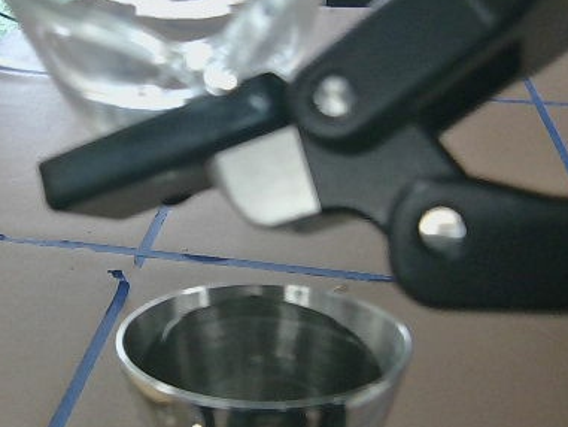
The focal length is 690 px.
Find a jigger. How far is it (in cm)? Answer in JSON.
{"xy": [264, 385], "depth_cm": 20.1}
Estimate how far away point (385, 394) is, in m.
0.17
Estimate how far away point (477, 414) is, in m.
0.45
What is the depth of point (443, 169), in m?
0.11
